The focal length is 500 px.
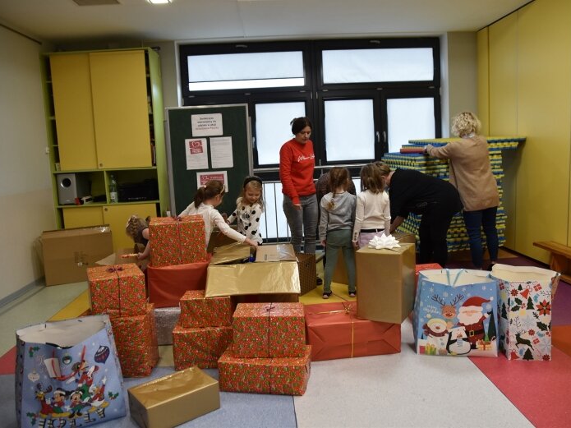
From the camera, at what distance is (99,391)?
7.79ft

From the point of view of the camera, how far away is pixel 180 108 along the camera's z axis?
498 centimetres

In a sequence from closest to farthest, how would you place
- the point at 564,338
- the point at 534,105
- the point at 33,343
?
the point at 33,343
the point at 564,338
the point at 534,105

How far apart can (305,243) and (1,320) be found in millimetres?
2571

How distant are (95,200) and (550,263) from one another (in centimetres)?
475

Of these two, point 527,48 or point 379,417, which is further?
point 527,48

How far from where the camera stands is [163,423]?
231 cm

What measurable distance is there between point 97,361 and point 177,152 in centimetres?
301

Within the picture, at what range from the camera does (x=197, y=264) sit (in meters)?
3.35

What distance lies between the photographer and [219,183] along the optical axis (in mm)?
3844

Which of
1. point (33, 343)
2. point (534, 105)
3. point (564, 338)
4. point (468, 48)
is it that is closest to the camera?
point (33, 343)

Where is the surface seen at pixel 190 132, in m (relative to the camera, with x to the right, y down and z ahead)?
(-0.95, -0.81, 5.03)

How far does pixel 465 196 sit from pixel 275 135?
101 inches

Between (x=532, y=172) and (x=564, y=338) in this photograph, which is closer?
(x=564, y=338)

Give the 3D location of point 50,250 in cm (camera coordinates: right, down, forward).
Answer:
(-230, 35, 495)

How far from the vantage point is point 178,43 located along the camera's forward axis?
585cm

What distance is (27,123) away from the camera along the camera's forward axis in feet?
16.6

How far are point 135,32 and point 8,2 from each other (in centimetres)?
140

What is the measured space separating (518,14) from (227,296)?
4175 millimetres

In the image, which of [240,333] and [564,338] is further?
[564,338]

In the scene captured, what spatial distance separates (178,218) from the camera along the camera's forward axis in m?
3.44

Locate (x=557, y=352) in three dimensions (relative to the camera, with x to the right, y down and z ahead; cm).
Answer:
(162, 83, 295)

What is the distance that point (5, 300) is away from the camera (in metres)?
4.46
